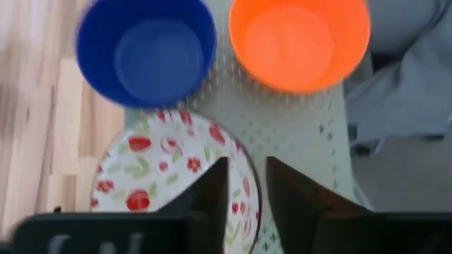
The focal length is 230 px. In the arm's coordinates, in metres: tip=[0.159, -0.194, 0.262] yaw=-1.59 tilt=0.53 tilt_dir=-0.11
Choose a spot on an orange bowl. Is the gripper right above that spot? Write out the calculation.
Orange bowl: at (300, 38)
Spot straight below the gripper: (226, 170)
Error right in the image ≈ 0.069 m
Error up in the image ≈ 0.129 m
Image right, in the arm's axes = (cos(yaw), sin(yaw)) = (cos(-1.59), sin(-1.59)) = (-0.019, -1.000)
Image up, in the arm's axes = (-sin(yaw), cos(yaw)) = (1.000, -0.019)
Move = error right × image right + error up × image up = 0.069 × (-0.019, -1.000) + 0.129 × (1.000, -0.019) = (0.128, -0.071) m
Goal = tip + move = (0.159, -0.194) + (0.128, -0.071) = (0.287, -0.265) m
Distance to move = √(0.128² + (-0.071)²) = 0.146 m
Lined up (within 0.02 m)? 0.146 ≥ 0.02, so no
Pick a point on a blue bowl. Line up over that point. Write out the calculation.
Blue bowl: at (146, 39)
Spot straight below the gripper: (226, 170)
Error right in the image ≈ -0.090 m
Error up in the image ≈ 0.135 m
Image right, in the arm's axes = (cos(yaw), sin(yaw)) = (cos(-1.59), sin(-1.59)) = (-0.019, -1.000)
Image up, in the arm's axes = (-sin(yaw), cos(yaw)) = (1.000, -0.019)
Move = error right × image right + error up × image up = -0.090 × (-0.019, -1.000) + 0.135 × (1.000, -0.019) = (0.137, 0.087) m
Goal = tip + move = (0.159, -0.194) + (0.137, 0.087) = (0.296, -0.107) m
Distance to move = √(0.137² + 0.087²) = 0.162 m
Lined up before moving (within 0.02 m)? 0.162 ≥ 0.02, so no
